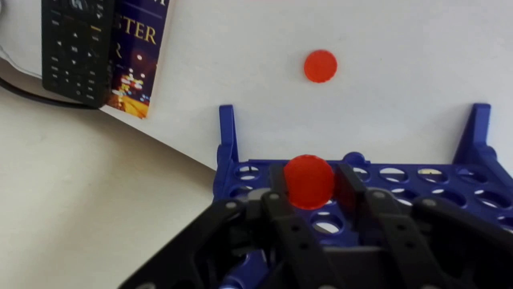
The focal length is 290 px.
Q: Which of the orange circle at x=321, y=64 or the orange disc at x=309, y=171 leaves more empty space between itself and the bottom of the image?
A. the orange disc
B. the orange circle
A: B
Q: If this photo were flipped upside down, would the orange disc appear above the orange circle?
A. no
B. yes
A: B
